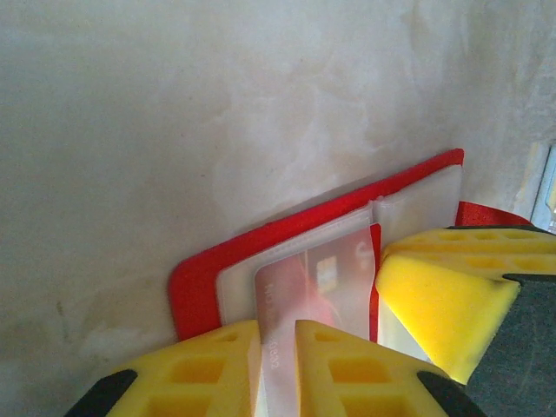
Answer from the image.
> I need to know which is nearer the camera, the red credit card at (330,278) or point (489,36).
The red credit card at (330,278)
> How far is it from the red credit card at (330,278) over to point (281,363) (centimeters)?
About 3.0 cm
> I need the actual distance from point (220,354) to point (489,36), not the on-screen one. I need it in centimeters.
About 19.8 cm
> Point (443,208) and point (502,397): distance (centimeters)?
About 9.0 cm
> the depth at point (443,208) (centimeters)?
About 16.4 cm
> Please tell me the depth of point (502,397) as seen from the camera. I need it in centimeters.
About 9.4 cm
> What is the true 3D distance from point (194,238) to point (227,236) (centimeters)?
About 0.9 cm
